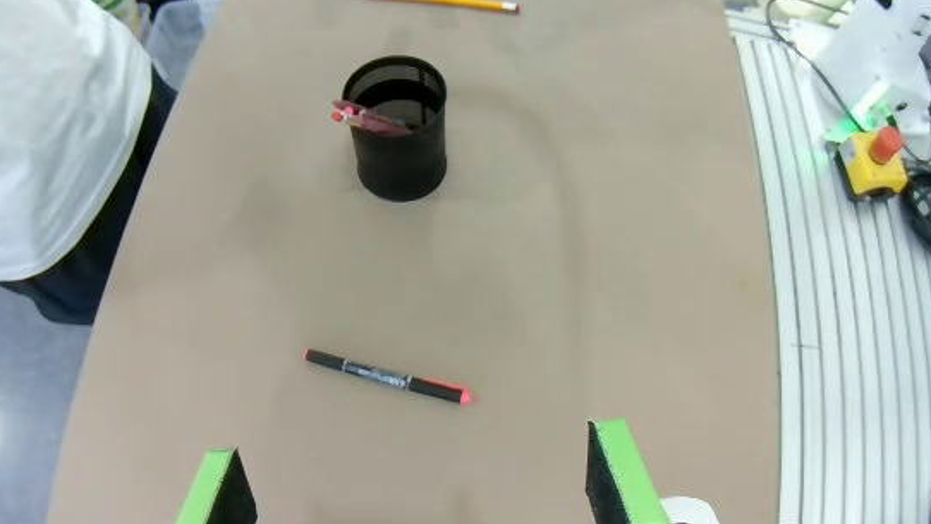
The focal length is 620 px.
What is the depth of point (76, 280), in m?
0.722
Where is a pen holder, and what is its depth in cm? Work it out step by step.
Pixel: (402, 88)
Endpoints: (395, 57), (395, 200)
Apparent size = 200 − 57 = 143 px
Actual size ≈ 12.4 cm
Depth = focal length × actual size ÷ apparent size = 620 × 12.4 ÷ 143 = 53.8 cm
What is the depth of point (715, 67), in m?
0.598
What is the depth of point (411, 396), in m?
0.482
